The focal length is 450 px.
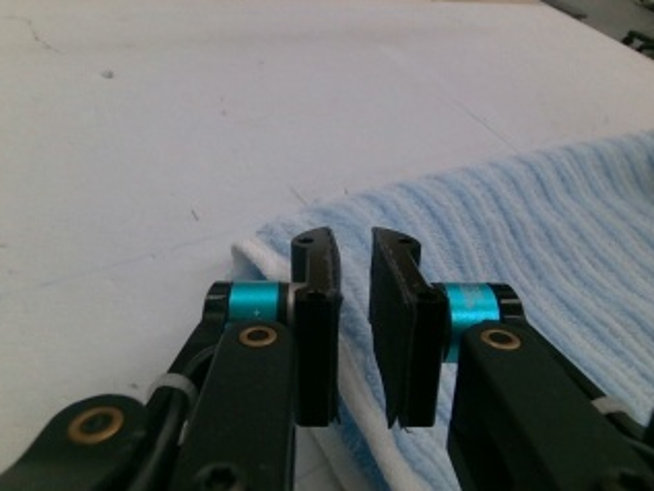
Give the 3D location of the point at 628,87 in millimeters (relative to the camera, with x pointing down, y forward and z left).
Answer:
(-139, 403, -265)

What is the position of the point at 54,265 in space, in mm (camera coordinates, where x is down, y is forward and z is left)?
(6, 129, 81)

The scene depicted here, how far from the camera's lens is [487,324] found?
0.07 meters

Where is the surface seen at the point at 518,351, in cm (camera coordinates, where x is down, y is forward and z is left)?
(1.6, 6.7, -2.8)

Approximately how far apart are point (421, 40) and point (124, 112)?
0.25 meters

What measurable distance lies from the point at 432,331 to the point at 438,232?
10.0cm

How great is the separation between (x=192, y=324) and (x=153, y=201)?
5.4cm

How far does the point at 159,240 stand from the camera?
0.15 meters

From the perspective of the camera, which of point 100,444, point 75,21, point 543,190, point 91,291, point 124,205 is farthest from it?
point 75,21

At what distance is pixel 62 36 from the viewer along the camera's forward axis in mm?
219

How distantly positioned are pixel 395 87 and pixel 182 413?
253 millimetres

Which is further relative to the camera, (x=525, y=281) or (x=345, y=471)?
(x=525, y=281)

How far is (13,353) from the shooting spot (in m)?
0.11

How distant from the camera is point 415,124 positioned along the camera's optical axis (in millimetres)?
248

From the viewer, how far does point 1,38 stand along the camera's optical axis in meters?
0.20

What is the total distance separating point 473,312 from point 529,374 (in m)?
0.02

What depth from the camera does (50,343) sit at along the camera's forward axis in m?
0.11

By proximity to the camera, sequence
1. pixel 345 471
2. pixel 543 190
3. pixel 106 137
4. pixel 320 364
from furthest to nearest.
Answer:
pixel 543 190
pixel 106 137
pixel 345 471
pixel 320 364

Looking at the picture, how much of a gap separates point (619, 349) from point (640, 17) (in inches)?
173.12

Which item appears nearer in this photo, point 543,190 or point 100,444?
point 100,444

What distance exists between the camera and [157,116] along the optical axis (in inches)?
7.60

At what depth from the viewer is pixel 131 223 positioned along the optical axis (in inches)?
5.80
